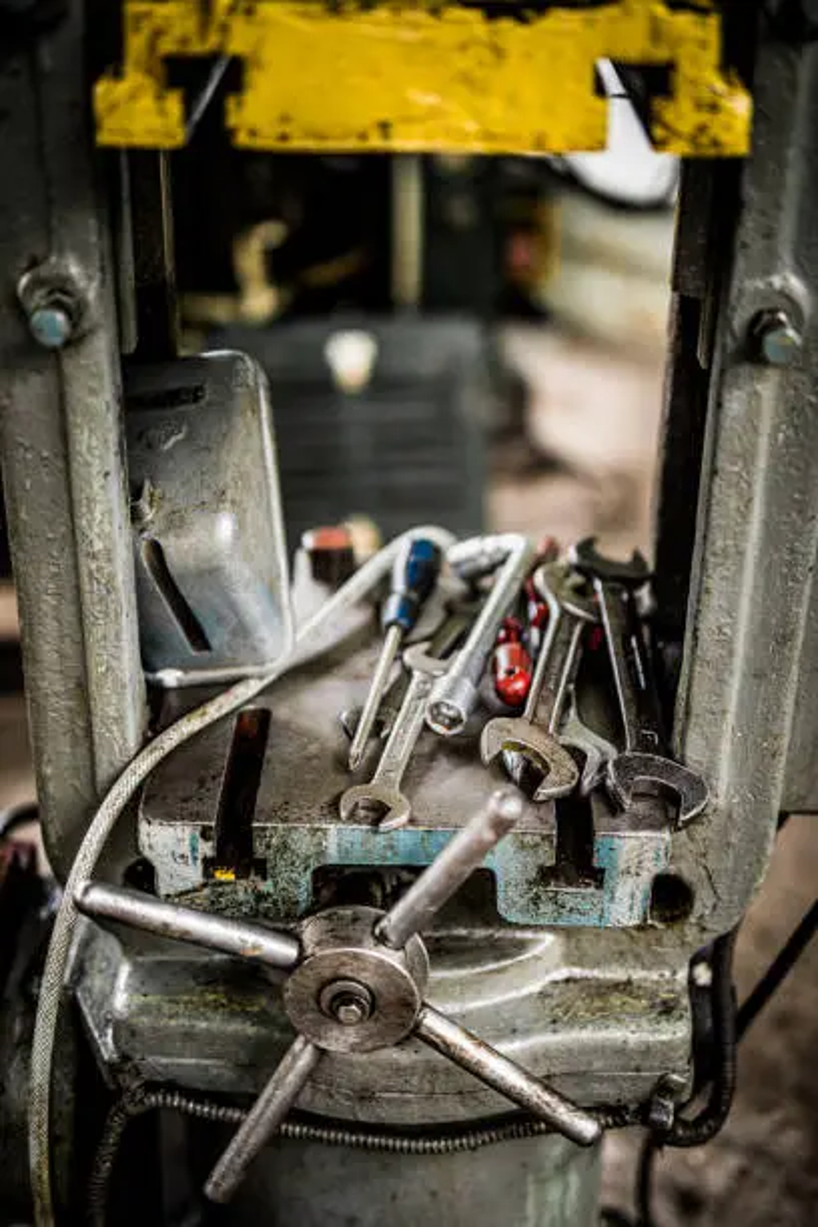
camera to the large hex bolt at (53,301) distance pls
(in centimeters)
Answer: 110.1 cm or so.
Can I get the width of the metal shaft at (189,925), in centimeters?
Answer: I'd say 2.0 cm.
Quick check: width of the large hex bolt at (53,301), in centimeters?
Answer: Best guess: 3.8 cm.
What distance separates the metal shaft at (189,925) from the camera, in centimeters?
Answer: Approximately 112.6 cm.
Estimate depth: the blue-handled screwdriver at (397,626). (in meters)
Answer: Roughly 1.414 m from the viewpoint.
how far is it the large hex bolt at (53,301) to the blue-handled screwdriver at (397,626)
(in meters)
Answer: It's about 0.413 m.
